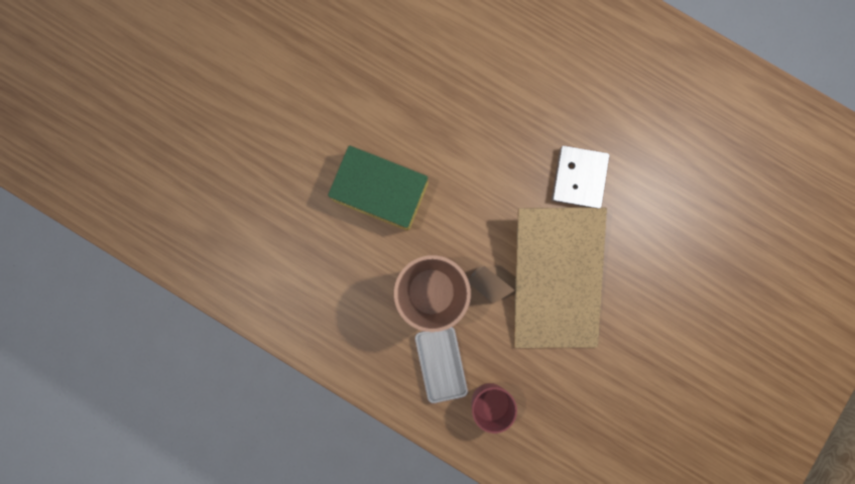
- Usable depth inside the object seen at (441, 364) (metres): 0.010 m
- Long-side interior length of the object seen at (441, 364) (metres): 0.079 m
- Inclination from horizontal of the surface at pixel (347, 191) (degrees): 0°
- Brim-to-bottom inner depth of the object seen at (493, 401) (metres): 0.038 m
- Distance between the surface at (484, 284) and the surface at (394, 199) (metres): 0.142 m
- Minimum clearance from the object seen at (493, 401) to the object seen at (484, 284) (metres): 0.093 m
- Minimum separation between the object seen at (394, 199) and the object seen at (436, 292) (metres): 0.044 m
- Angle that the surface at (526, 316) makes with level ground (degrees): 17°
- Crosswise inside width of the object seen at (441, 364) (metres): 0.043 m
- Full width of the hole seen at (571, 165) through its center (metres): 0.010 m
